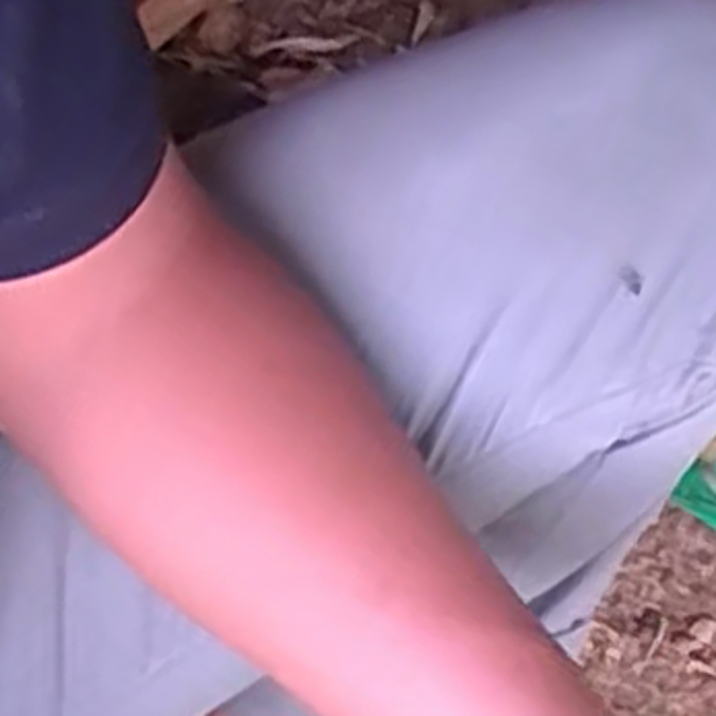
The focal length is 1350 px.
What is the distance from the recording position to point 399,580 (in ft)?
1.267

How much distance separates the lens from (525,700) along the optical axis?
1.242 feet

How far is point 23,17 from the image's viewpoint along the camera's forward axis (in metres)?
0.306

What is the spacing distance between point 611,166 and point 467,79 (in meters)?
0.058

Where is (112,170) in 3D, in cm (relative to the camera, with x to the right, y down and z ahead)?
(-6.4, -4.9, 35.8)

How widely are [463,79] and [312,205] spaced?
65 mm

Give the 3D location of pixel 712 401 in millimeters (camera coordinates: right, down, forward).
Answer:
(120, 15, 450)

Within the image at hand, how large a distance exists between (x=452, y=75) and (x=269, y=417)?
0.445 ft

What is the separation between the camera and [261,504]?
39.0 centimetres

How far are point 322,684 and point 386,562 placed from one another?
0.143ft

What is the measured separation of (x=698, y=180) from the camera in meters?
0.413

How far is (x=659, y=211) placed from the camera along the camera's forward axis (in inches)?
16.32

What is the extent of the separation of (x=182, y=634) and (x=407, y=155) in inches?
7.30

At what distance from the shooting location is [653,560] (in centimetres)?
77.9

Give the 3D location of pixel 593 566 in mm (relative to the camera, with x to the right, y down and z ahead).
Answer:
(91, 80, 518)

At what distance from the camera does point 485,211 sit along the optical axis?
42.7cm

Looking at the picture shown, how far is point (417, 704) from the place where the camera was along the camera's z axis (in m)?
0.387
